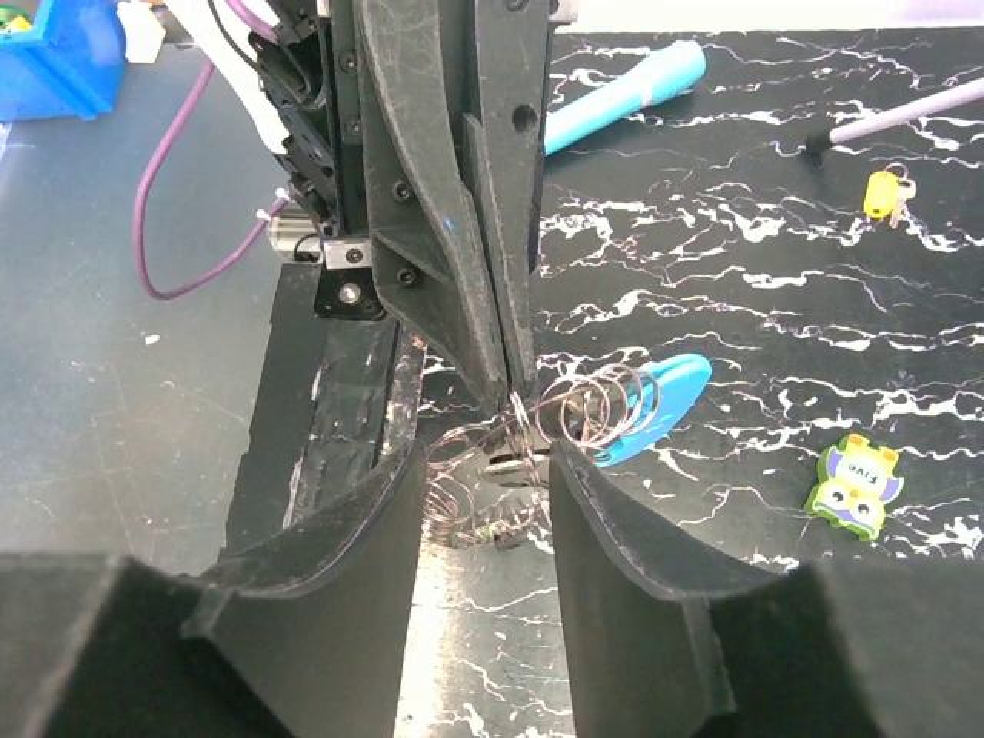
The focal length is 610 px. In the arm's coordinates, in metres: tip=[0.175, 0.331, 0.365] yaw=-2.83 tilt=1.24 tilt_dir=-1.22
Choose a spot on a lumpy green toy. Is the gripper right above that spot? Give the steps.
Lumpy green toy: at (858, 483)
Where the gripper would land: (536, 561)
Error right in the picture ≈ 0.243 m
Error up in the picture ≈ 0.053 m
Picture right, in the arm's axes = (cos(yaw), sin(yaw)) = (cos(-2.83), sin(-2.83)) = (-0.952, -0.307)
Picture up, in the arm's axes = (-sin(yaw), cos(yaw)) = (0.307, -0.952)
Move = error right * picture right + error up * picture up = 0.243 * (-0.952, -0.307) + 0.053 * (0.307, -0.952) = (-0.215, -0.125) m
Goal = tip + move = (0.175, 0.331) + (-0.215, -0.125) = (-0.040, 0.206) m
Length of the move = sqrt((-0.215)^2 + (-0.125)^2) = 0.249 m
Lined up (within 0.02 m)? 0.249 >= 0.02, so no
